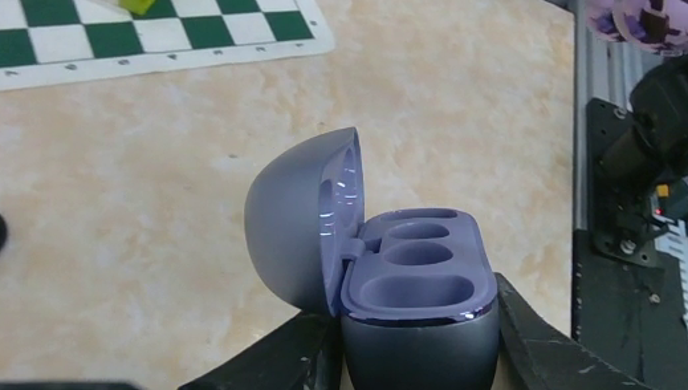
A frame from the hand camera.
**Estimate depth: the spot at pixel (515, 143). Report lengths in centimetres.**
55.0 centimetres

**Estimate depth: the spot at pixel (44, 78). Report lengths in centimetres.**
45.5 centimetres

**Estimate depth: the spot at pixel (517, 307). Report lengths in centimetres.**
11.0 centimetres

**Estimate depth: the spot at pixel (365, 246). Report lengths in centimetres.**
11.6 centimetres

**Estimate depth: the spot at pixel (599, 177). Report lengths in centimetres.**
54.1 centimetres

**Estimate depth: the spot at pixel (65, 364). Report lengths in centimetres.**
35.8 centimetres

